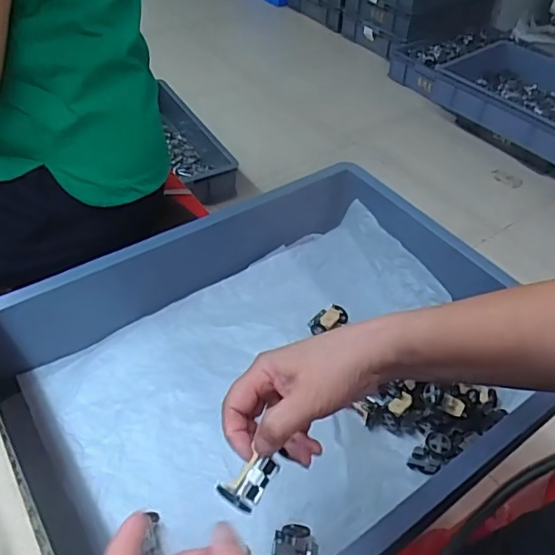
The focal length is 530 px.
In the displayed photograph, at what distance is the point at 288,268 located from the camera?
757 millimetres

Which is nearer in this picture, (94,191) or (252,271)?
(94,191)

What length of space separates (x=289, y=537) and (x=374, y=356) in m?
0.256

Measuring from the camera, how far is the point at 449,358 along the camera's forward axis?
1.212ft

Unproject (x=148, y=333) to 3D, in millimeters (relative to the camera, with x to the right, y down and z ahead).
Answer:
(-165, 72, 681)

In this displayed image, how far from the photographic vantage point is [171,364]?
65.3cm

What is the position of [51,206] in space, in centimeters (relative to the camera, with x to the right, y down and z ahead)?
(-26.8, -8.5, 62.9)

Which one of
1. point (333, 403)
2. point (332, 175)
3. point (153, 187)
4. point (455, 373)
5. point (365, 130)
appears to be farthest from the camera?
point (365, 130)

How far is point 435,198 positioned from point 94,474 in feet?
4.552

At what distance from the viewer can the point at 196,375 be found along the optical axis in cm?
64.2

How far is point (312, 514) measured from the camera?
0.525 metres

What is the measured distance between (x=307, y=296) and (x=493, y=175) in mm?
1316

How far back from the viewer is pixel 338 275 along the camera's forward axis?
30.89 inches

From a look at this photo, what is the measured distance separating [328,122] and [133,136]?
4.649 feet

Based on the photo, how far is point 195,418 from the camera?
608mm

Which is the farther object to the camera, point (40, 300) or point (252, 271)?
point (252, 271)

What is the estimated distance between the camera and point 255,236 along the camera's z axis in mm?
731

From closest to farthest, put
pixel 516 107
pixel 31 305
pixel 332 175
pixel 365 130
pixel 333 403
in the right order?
pixel 333 403
pixel 31 305
pixel 332 175
pixel 516 107
pixel 365 130

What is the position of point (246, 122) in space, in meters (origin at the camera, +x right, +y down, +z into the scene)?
(-0.115, -0.573, 1.948)

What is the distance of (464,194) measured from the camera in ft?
5.557

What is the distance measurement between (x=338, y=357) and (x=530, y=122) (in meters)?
1.620

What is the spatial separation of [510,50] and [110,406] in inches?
78.99

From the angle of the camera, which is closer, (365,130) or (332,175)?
(332,175)
